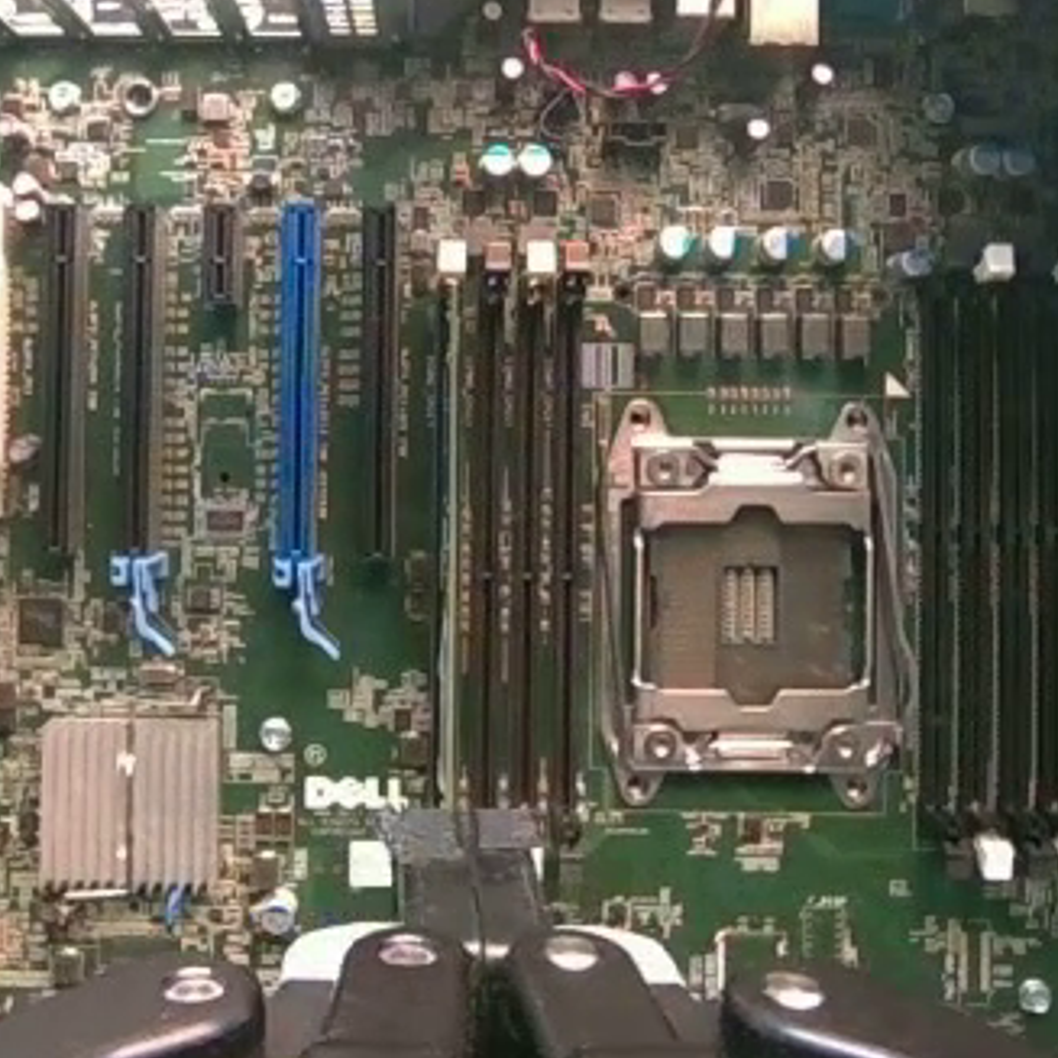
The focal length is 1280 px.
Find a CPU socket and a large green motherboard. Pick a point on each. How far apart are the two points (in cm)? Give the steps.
CPU socket: pixel (745, 635), depth ≈ 32.8 cm
Large green motherboard: pixel (529, 263), depth ≈ 31.7 cm
Gap in the image plane ≈ 11.1 cm
Depth gap = 32.8 - 31.7 = 1.1 cm
Straight-line distance = √(gap in the image plane² + depth gap²) = √(11.1² + 1.1²) = 11.2 cm
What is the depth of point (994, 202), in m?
0.334
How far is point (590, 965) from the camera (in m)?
0.095
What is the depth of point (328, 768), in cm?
33.1
